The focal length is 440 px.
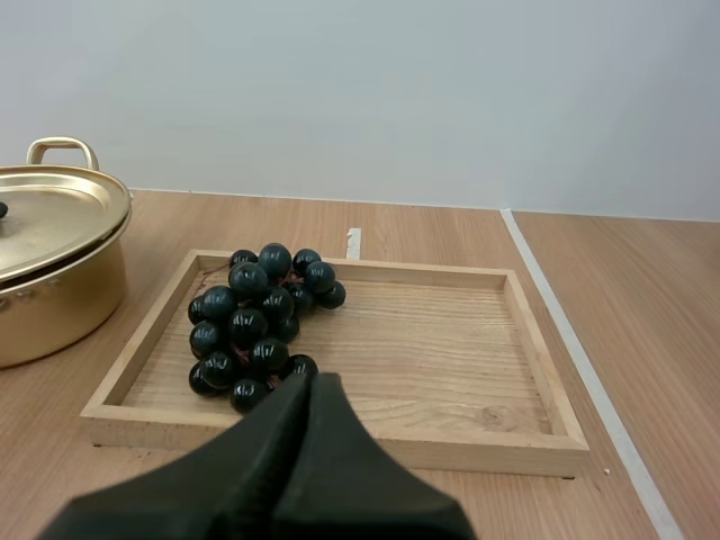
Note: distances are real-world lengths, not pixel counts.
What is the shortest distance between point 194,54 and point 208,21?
0.108 ft

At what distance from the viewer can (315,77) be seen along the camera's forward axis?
411mm

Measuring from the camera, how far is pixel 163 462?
0.229 meters

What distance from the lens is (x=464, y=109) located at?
0.424m

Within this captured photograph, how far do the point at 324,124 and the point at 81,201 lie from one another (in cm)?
22.8

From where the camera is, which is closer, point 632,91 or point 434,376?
point 434,376

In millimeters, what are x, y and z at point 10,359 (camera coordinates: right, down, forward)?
(-217, 52, 265)

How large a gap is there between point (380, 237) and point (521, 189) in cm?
17.1

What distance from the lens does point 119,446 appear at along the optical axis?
0.233 m

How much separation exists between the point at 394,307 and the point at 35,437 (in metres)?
0.231

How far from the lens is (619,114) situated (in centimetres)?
42.1

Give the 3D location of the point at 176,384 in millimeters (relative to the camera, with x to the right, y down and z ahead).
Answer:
(-112, 66, 259)

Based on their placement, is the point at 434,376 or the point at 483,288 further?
the point at 483,288

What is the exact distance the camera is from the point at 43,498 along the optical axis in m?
0.210

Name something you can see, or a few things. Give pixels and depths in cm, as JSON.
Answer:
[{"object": "shallow wooden tray", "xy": [450, 450], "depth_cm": 22.3}]

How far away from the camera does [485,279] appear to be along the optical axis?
0.345 m

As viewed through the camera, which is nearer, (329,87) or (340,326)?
(340,326)

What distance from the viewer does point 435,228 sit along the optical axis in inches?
17.46
